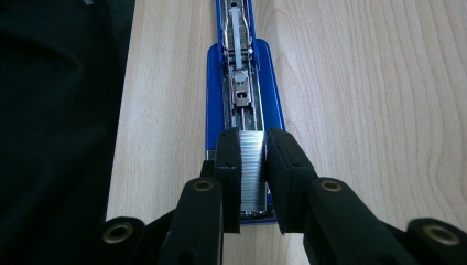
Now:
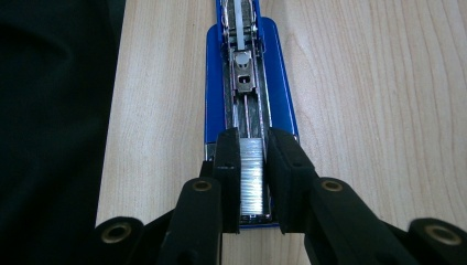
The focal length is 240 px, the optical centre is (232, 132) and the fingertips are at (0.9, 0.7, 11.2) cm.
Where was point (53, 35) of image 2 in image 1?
[64, 48]
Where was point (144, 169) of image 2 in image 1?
[150, 172]
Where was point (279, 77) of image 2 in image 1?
[271, 92]
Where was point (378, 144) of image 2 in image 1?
[355, 150]
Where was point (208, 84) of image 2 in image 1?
[209, 97]
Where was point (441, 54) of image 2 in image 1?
[407, 75]
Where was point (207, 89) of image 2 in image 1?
[208, 101]
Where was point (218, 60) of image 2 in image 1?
[218, 75]
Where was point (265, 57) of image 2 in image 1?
[260, 75]
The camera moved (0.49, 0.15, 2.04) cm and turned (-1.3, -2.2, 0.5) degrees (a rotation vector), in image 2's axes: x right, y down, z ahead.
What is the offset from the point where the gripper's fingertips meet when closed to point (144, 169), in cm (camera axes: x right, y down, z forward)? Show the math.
Same point in image 1: (150, 172)
Lens distortion: small
Corrected for the turn = (150, 172) rotated by (1.3, 2.2, -0.5) degrees = (161, 167)
Parallax in x = 161 − 144 = 17 px
Pixels from centre = 161 − 232 = -71 px
Depth = (focal length × move right − pixels from centre × move ahead) ÷ parallax = (240 × 0.49 − (-71) × 2.04) ÷ 17 = (117.6 − (-144.84)) ÷ 17 = 262.44 ÷ 17 = 15.4 cm
Right of the camera = (x − centre x) × depth ÷ focal length = (144 − 232) × 15.4 ÷ 240 = -5.6 cm
Down from the camera = (y − centre y) × depth ÷ focal length = (169 − 132) × 15.4 ÷ 240 = 2.4 cm
Offset = (right, down, depth) − fingertips = (-5.6, 2.4, 15.4) − (0.9, 0.7, 11.2) = (-6.5, 1.7, 4.2) cm
Would the fingertips close on that exact spot? no
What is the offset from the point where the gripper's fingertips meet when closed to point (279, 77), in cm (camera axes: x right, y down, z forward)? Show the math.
Same point in image 1: (271, 92)
Lens distortion: small
Corrected for the turn = (271, 92) rotated by (1.3, 2.2, -0.5) degrees = (280, 86)
Parallax in y = 86 − 77 = 9 px, too small to triangulate
Estimated depth ≈ 14.9 cm
Right of the camera = (x − centre x) × depth ÷ focal length = (279 − 232) × 14.9 ÷ 240 = 2.9 cm
Down from the camera = (y − centre y) × depth ÷ focal length = (77 − 132) × 14.9 ÷ 240 = -3.4 cm
Offset = (right, down, depth) − fingertips = (2.9, -3.4, 14.9) − (0.9, 0.7, 11.2) = (2.0, -4.1, 3.7) cm
Would the fingertips close on that exact spot? no
